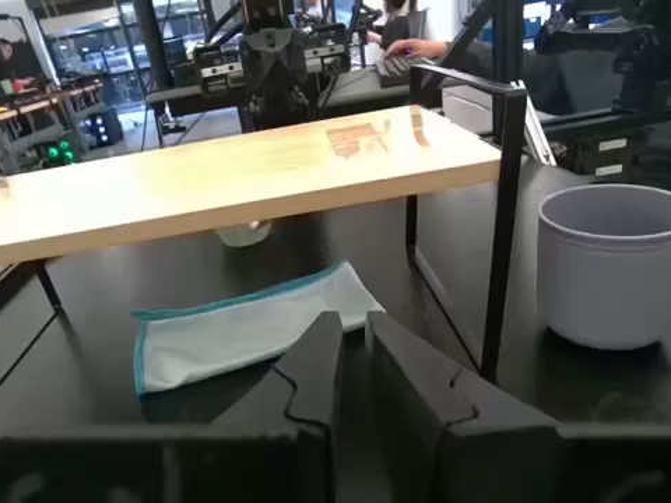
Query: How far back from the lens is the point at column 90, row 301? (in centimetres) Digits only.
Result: 47.4
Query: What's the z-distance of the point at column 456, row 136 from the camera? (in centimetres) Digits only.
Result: 29.3
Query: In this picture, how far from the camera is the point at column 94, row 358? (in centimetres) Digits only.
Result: 38.0
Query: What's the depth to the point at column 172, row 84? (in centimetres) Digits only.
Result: 115.6
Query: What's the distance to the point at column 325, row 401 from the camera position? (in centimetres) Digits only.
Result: 6.4
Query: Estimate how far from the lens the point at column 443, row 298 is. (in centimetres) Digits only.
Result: 38.5
